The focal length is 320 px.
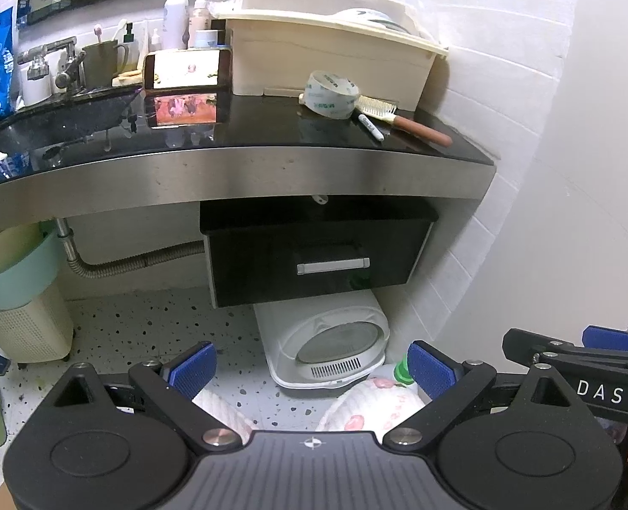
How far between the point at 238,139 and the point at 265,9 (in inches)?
16.54

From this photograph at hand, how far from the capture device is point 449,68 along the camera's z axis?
1.640 feet

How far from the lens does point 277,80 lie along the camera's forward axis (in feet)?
1.533

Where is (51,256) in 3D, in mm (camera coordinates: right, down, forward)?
(-610, -7, 548)

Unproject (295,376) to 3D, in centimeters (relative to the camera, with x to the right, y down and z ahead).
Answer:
(-4.9, 31.7, 78.9)

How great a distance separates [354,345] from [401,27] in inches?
29.40

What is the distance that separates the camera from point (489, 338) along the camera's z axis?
0.487m

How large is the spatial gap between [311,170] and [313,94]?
0.135 m

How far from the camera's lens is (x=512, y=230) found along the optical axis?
0.427m

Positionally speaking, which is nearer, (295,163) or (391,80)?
(295,163)

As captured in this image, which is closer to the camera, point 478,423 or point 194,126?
point 478,423

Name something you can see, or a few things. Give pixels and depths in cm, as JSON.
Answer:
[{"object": "closed black drawer", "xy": [318, 256], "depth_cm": 61.3}, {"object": "counter", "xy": [229, 173], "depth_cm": 34.0}]

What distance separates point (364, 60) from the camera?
466 mm

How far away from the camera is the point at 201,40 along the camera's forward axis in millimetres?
471

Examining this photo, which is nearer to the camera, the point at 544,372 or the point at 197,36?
the point at 544,372

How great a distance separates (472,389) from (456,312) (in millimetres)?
556

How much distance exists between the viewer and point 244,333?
3.369 ft

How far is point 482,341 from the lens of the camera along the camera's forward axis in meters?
0.505
